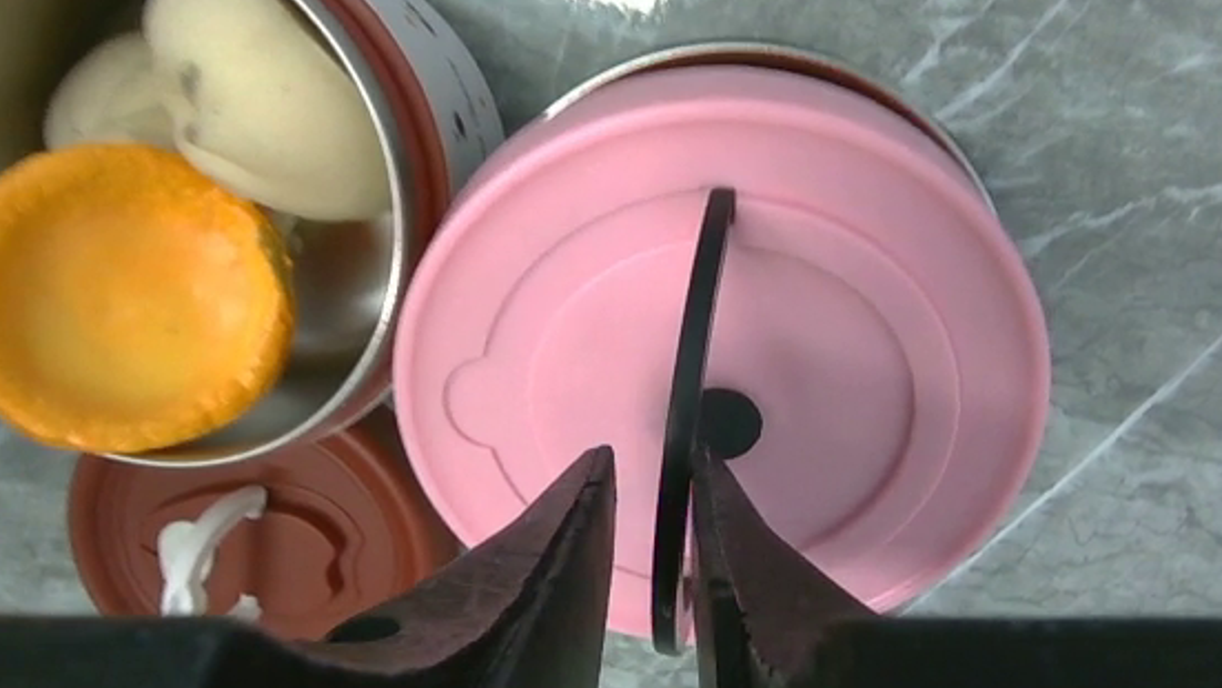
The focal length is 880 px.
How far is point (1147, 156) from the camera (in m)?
0.229
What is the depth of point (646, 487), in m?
0.174
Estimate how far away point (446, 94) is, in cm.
18.7
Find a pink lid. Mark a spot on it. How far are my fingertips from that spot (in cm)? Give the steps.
Where the fingertips would meet: pixel (648, 470), depth ≈ 14.9 cm
Pink lid: pixel (843, 389), depth ≈ 16.9 cm
Forward = object depth - fingertip depth = 16.9 - 14.9 = 2.0 cm
Right of the fingertips ≈ 3.7 cm
Down from the fingertips ≈ -1.3 cm
Distance = √(forward² + right² + down²) = √(2.0² + 3.7² + (-1.3)²) = 4.4 cm
